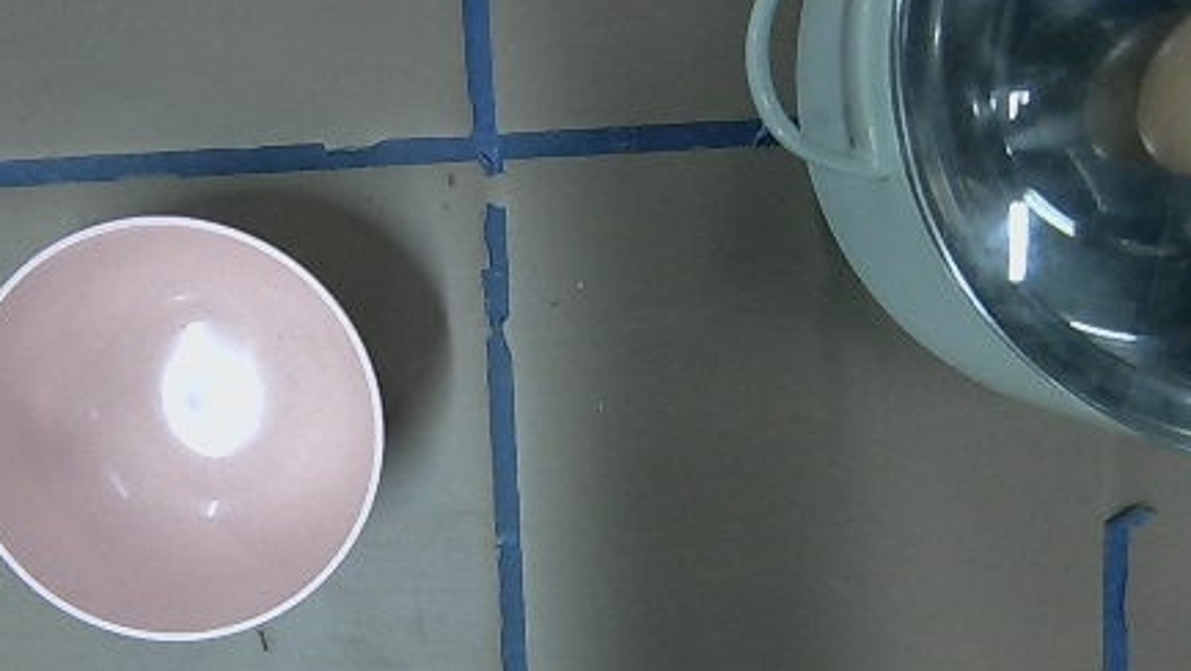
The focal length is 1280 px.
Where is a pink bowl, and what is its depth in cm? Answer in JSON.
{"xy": [166, 416], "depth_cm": 50.3}
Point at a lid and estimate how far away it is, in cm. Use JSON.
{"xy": [1126, 193], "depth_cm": 43.4}
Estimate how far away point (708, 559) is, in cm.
51.1
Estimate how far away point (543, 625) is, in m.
0.517
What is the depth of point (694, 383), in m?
0.501
